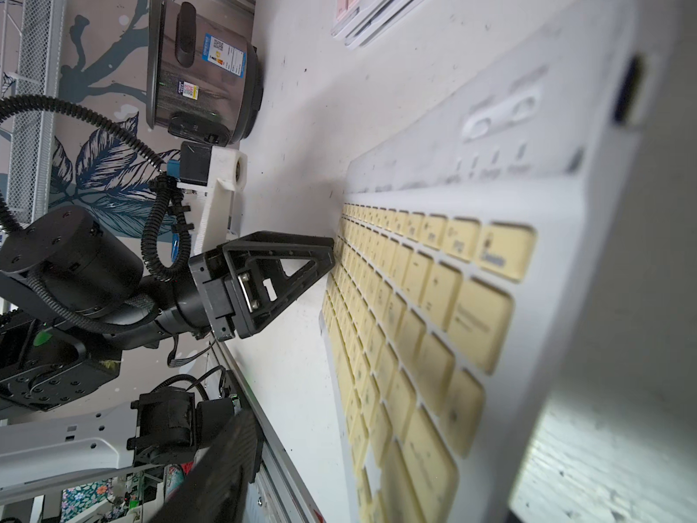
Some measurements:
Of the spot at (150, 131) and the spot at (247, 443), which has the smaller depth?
The spot at (247, 443)
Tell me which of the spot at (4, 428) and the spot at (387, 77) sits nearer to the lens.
The spot at (387, 77)
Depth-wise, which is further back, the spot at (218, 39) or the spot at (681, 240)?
The spot at (218, 39)
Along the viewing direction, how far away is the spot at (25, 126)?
0.475m
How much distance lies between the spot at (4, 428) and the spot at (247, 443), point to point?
0.431m
